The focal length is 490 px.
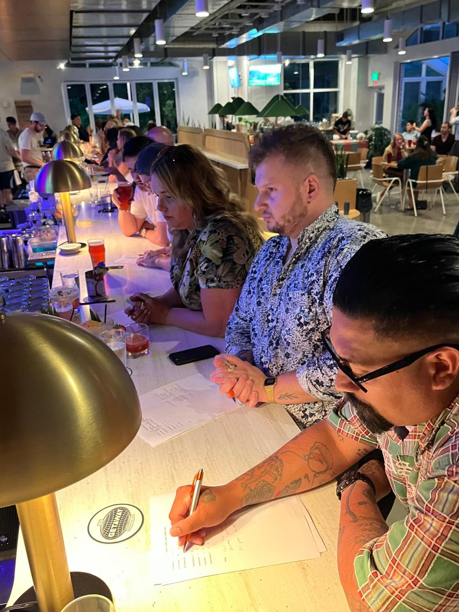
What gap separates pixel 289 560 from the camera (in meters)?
0.98

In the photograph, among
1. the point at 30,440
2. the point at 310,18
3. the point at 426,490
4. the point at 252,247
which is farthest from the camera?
the point at 310,18

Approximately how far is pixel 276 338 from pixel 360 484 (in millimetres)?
617

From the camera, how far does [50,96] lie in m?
16.8

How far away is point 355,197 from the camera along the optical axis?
5.95 metres

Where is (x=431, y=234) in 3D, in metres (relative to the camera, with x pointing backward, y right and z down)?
(-0.85, 0.35, -0.12)

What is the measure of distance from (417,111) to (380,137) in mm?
2183

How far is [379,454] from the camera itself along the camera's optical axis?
4.38 ft

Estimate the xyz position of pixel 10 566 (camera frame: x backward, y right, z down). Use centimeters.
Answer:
(-132, -59, 70)

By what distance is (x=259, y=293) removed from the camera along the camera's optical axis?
1722 millimetres

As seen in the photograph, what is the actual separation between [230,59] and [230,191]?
17.1 m

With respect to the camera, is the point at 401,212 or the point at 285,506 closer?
the point at 285,506

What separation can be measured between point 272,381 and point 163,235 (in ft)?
6.62

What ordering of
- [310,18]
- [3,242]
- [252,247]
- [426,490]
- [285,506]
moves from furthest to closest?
1. [310,18]
2. [3,242]
3. [252,247]
4. [285,506]
5. [426,490]

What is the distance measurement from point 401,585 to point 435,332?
40 centimetres

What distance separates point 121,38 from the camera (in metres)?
10.4

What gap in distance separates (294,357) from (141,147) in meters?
2.99

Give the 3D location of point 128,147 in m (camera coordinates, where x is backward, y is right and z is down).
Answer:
(-4.08, -0.83, -1.31)

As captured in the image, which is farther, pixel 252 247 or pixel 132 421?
pixel 252 247

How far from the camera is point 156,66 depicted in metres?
17.7

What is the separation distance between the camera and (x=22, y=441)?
478mm

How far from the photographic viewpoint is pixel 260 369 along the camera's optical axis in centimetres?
168

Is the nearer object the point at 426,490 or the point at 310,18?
the point at 426,490
